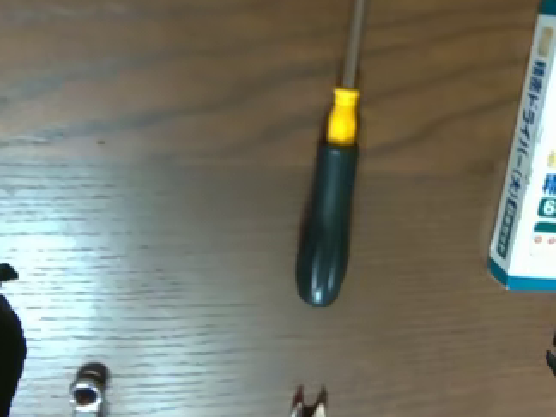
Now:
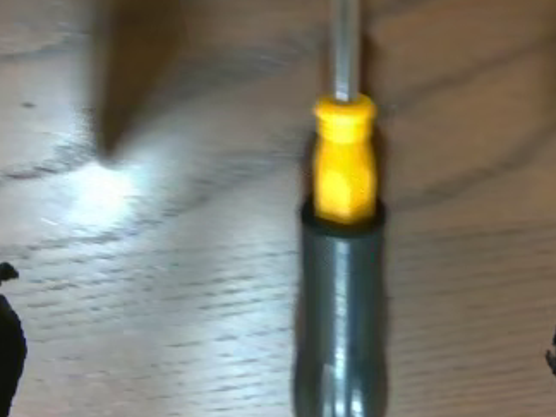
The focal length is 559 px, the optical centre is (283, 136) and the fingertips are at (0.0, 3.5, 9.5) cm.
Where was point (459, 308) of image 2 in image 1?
[387, 221]
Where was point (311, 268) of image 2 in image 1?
[321, 168]
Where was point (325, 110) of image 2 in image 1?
[338, 90]
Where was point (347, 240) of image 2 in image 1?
[342, 151]
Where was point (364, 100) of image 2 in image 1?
[356, 89]
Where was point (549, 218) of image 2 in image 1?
[435, 172]
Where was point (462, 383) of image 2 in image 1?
[386, 271]
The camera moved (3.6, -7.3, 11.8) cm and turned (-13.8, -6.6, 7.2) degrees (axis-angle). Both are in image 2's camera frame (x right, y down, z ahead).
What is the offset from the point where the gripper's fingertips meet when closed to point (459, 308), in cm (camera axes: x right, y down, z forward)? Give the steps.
Match in image 1: (387, 221)
Lens distortion: small
With the camera's turn undone = (387, 221) rotated by (13.8, 6.6, -7.2) degrees = (456, 68)
Shift in y = 68 - 308 = -240 px
Pixels from centre = 68 - 136 = -68 px
Depth = (focal length · move down - pixels from centre · move ahead) / shift = (559 · (-7.3) - (-68) · 11.8) / (-240) = (-4080.7 - (-802.4)) / (-240) = -3278.3 / (-240) = 13.7 cm
Right of the camera = (x - centre x) · depth / focal length = (459 - 283) · 13.7 / 559 = 4.3 cm
Down from the camera = (y - centre y) · depth / focal length = (308 - 136) · 13.7 / 559 = 4.2 cm
Offset = (right, down, depth) - fingertips = (4.3, 4.2, 13.7) - (0.0, 3.5, 9.5) = (4.3, 0.7, 4.2) cm
If I closed now, would that point be between the fingertips? no
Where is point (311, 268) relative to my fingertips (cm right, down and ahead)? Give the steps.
Match in image 1: (321, 168)
Lens distortion: small
With the camera's turn undone = (321, 168) rotated by (13.8, 6.6, -7.2) degrees = (383, 22)
Shift in y = 22 - 268 = -246 px
Pixels from centre = 22 - 136 = -114 px
Depth = (focal length · move down - pixels from centre · move ahead) / shift = (559 · (-7.3) - (-114) · 11.8) / (-246) = (-4080.7 - (-1345.2)) / (-246) = -2735.5 / (-246) = 11.1 cm
Right of the camera = (x - centre x) · depth / focal length = (311 - 283) · 11.1 / 559 = 0.6 cm
Down from the camera = (y - centre y) · depth / focal length = (268 - 136) · 11.1 / 559 = 2.6 cm
Offset = (right, down, depth) - fingertips = (0.6, 2.6, 11.1) - (0.0, 3.5, 9.5) = (0.6, -0.9, 1.6) cm
If I closed now, would that point be between the fingertips? no
